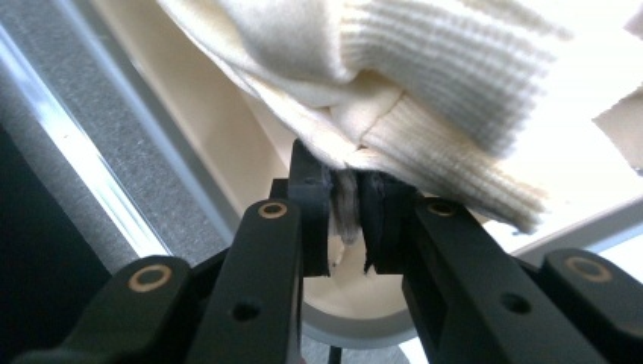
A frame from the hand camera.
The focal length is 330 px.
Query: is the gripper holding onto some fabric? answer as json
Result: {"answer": "yes"}
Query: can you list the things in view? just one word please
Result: garment
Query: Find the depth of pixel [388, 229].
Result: Approximately 9.0cm.
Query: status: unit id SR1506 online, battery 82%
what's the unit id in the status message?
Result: it's SR1506
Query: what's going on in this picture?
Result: a black two-fingered gripper is pinching a cream knitted piece of clothing over a pale container with a rounded end.
